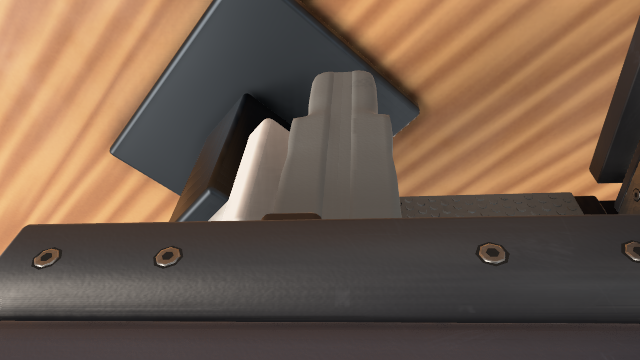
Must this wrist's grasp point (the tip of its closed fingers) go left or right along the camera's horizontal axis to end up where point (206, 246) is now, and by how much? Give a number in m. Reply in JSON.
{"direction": "left", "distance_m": 0.027}

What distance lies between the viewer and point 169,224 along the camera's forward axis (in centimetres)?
8.2

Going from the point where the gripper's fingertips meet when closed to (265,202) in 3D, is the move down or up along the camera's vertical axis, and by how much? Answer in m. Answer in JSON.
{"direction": "down", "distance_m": 0.035}

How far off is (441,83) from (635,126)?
0.132 m

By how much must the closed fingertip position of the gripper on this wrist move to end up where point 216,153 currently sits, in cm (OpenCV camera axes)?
(-6.0, 1.5, 7.2)

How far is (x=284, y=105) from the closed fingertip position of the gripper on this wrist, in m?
0.122

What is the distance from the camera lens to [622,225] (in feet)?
0.239

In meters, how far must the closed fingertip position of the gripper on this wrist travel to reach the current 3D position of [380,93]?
0.113

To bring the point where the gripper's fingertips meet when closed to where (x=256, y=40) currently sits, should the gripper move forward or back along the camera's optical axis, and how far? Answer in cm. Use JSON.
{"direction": "forward", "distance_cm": 9.3}

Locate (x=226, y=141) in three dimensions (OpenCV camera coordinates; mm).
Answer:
(-46, -19, 233)

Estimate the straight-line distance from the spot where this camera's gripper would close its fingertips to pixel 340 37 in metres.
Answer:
0.108

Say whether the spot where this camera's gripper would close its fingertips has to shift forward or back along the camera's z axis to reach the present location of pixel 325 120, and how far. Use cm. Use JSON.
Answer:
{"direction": "back", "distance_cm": 3.2}

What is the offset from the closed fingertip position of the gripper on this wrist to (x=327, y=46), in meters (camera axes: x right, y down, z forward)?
(-0.004, -0.044, 0.093)

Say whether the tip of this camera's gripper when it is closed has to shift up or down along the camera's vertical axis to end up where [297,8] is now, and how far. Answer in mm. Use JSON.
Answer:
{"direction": "up", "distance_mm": 61}

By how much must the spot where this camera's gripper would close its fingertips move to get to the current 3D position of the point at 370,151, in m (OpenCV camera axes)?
(0.004, 0.021, -0.045)

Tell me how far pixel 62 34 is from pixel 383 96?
0.189 m

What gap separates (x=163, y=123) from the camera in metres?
0.291

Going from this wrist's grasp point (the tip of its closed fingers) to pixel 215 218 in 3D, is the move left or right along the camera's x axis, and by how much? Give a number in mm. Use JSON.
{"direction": "left", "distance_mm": 54}

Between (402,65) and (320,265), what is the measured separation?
0.720 ft

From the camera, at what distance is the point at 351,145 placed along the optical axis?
4.68 inches
